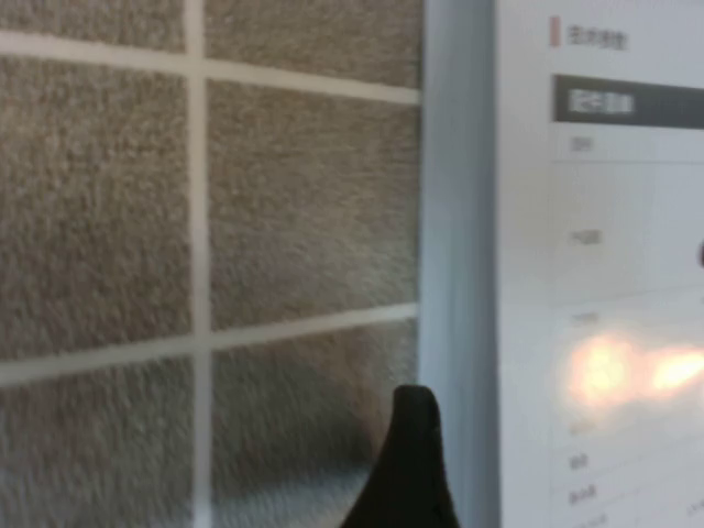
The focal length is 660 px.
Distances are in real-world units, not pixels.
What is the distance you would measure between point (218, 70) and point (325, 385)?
56mm

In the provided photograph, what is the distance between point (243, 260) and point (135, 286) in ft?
0.06

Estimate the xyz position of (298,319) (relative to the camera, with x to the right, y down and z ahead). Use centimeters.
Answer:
(-0.9, 0.8, 11.5)

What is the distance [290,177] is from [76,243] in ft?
0.12

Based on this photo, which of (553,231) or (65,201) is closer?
(65,201)

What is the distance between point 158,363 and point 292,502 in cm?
3.7

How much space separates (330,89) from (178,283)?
0.141 feet

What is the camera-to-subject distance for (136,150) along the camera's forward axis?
9.5 cm

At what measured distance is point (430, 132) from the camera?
0.13 m

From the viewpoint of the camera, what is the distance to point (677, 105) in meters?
0.16

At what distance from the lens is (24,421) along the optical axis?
8.9 centimetres

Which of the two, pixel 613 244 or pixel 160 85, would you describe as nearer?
pixel 160 85

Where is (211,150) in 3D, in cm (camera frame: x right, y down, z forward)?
(-2.1, -1.9, 10.3)

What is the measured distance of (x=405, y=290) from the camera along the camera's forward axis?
0.428ft

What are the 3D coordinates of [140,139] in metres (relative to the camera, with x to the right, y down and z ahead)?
(-0.030, -0.019, 0.096)

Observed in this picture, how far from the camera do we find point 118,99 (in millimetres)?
93

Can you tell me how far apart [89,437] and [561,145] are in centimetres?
10.7

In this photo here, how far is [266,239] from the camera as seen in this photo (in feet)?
0.36

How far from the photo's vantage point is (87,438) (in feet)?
0.31

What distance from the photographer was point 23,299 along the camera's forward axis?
87 millimetres
